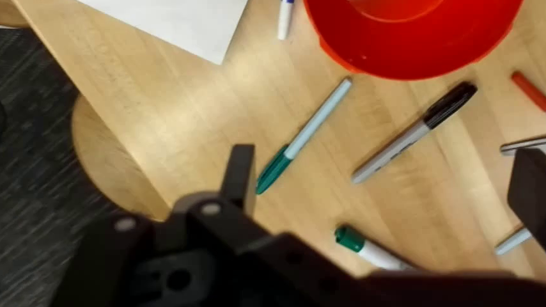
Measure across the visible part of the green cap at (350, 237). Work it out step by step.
Real size: about 3.2 cm
Edge pixels: (335, 230), (364, 245)
Size in the image = sqrt((364 - 335)^2 + (245 - 230)^2) = 33 px
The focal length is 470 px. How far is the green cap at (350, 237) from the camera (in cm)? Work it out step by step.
Distance from the camera = focal length * real size / size in the image = 470 * 3.2 / 33 = 45.6 cm
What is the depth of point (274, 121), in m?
0.417
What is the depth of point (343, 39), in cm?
34.3
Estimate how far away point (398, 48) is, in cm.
35.3
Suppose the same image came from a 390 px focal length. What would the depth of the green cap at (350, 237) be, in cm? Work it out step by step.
Distance from the camera = focal length * real size / size in the image = 390 * 3.2 / 33 = 37.8 cm
